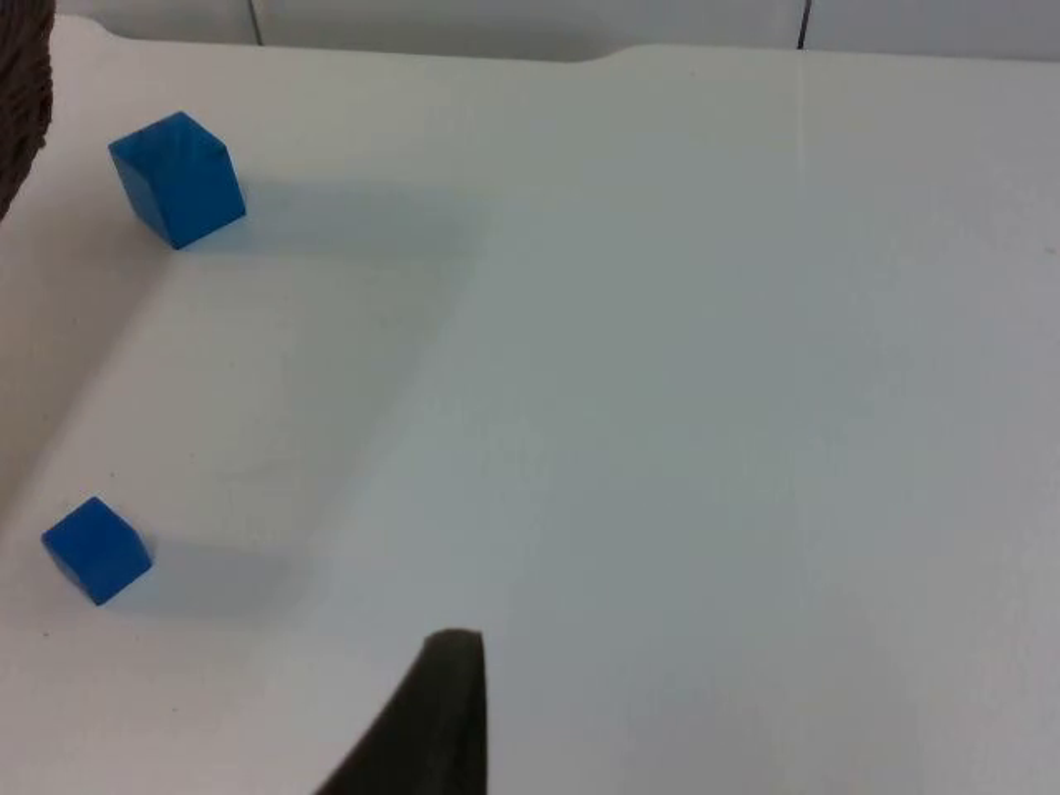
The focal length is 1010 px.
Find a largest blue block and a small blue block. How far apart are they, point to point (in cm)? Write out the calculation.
Largest blue block: at (176, 176), depth ≈ 57.0 cm
Small blue block: at (98, 552), depth ≈ 43.0 cm
Offset across the image ≈ 19.4 cm
Depth offset = 57.0 − 43.0 = 14.0 cm
Straight-line distance = √(offset across the image² + depth offset²) = √(19.4² + 14.0²) = 23.9 cm
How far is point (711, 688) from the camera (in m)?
0.41
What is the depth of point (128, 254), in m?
0.60
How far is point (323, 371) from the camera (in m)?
0.53
